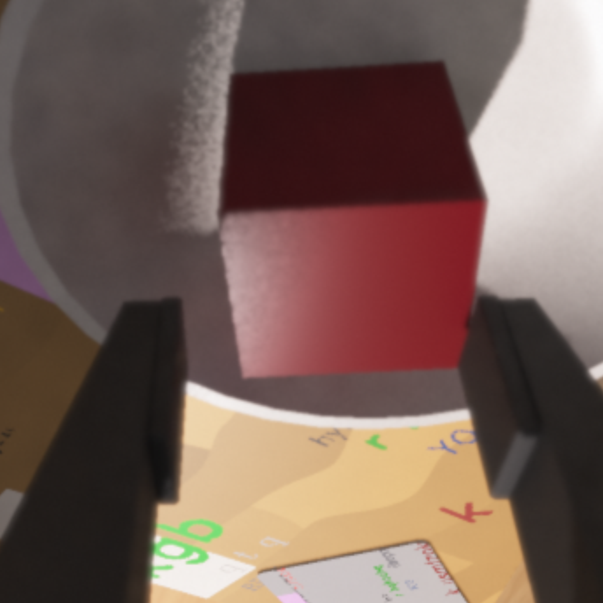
The fingertips would draw level with the card after a forward move of 3.5 cm.
Between the block near x=349, y=219 and point x=276, y=402, the end-of-arm tool is nearest to the block near x=349, y=219.
The horizontal offset in the image from the tool tip to the card is 2.7 cm to the right.
